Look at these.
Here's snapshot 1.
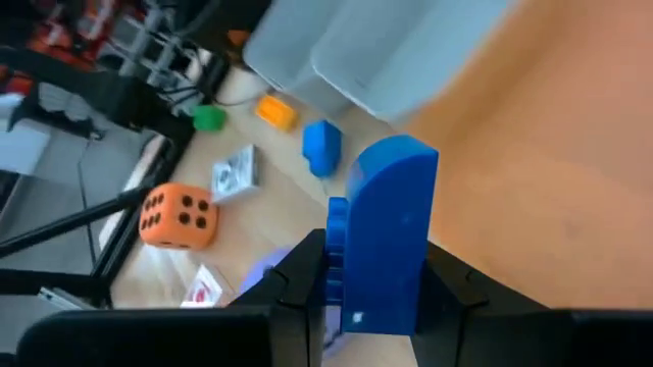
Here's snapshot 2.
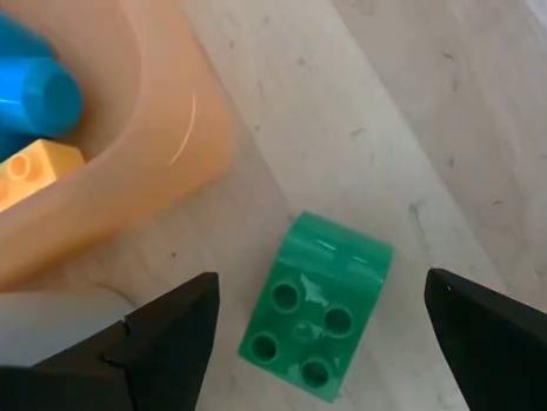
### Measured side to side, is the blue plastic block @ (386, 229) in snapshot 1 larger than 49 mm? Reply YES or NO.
NO.

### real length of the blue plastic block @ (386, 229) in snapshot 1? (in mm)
51 mm.

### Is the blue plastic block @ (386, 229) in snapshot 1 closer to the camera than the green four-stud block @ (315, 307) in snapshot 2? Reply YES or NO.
YES.

